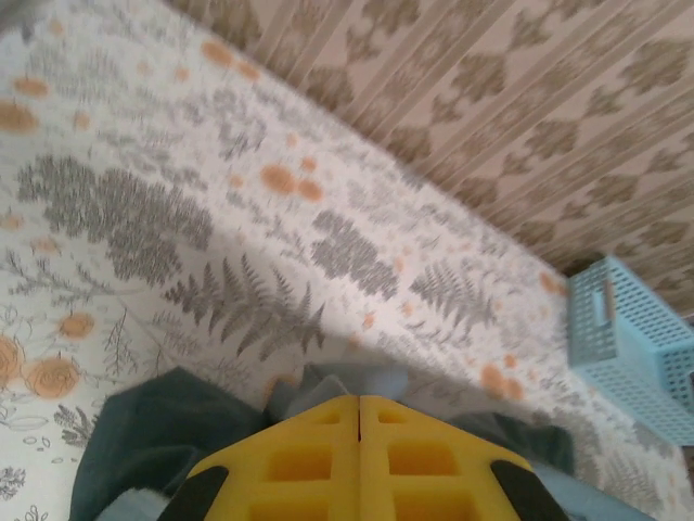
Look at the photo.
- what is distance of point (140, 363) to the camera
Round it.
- Somewhere near 32 centimetres.
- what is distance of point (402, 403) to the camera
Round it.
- Somewhere near 45 centimetres.
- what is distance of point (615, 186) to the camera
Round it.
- Somewhere near 62 centimetres.
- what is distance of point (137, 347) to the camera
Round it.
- Somewhere near 33 centimetres.
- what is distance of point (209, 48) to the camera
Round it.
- Somewhere near 51 centimetres.
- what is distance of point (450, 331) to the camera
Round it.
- Somewhere near 53 centimetres.
